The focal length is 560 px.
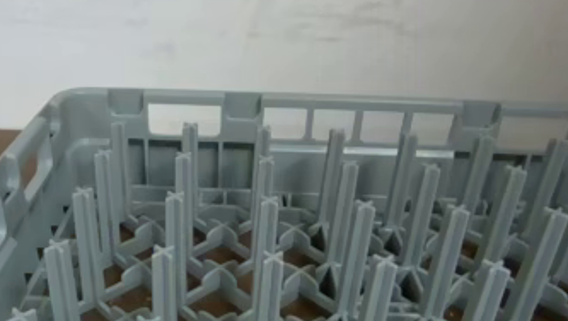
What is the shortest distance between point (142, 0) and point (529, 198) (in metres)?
0.399

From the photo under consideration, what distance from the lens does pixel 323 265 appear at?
396 millimetres

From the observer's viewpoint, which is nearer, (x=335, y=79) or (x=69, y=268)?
(x=69, y=268)

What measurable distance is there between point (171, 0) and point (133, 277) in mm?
315

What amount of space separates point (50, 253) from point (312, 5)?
406mm

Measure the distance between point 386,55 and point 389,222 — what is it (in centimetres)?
22.0

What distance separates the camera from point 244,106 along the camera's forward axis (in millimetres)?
460

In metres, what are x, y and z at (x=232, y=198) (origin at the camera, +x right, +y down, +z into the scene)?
(-0.045, 0.033, 0.475)

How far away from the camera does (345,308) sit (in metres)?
0.352

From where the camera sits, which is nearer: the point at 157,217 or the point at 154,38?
the point at 157,217

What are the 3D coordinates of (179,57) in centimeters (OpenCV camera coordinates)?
(-11.2, -10.9, 58.7)

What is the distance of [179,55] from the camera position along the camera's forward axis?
0.586 m

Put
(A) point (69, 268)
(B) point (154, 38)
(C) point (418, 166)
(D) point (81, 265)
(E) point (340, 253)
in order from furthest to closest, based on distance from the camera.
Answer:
(B) point (154, 38) → (C) point (418, 166) → (E) point (340, 253) → (D) point (81, 265) → (A) point (69, 268)

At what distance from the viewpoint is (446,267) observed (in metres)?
0.344

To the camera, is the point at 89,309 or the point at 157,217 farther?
the point at 157,217

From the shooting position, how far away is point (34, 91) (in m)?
0.586

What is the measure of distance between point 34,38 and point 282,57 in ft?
0.860

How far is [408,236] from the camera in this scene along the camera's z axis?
0.409 meters

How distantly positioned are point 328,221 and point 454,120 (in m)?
0.121

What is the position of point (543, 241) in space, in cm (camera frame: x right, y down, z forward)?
(14.7, 4.7, 33.9)

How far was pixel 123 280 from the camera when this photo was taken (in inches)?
13.99

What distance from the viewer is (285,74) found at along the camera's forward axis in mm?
606

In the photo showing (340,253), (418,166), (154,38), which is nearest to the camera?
(340,253)
